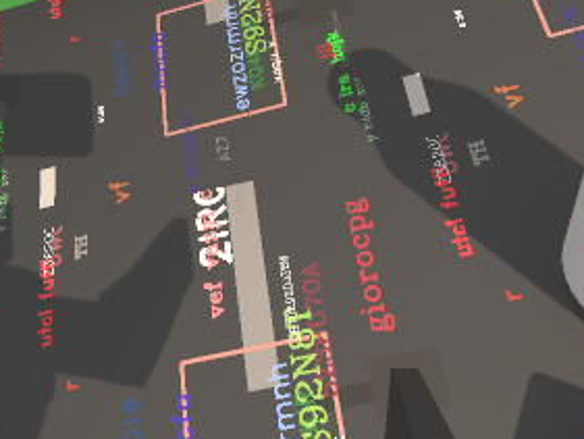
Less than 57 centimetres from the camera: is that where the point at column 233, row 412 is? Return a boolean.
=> true
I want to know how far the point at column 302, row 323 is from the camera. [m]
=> 0.279 metres or so.
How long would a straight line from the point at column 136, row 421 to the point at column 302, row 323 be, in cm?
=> I get 7.3 centimetres.
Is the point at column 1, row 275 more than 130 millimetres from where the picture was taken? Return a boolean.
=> true
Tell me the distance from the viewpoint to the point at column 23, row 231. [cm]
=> Around 32.3 centimetres.
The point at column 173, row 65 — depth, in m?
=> Estimated at 0.337 metres.
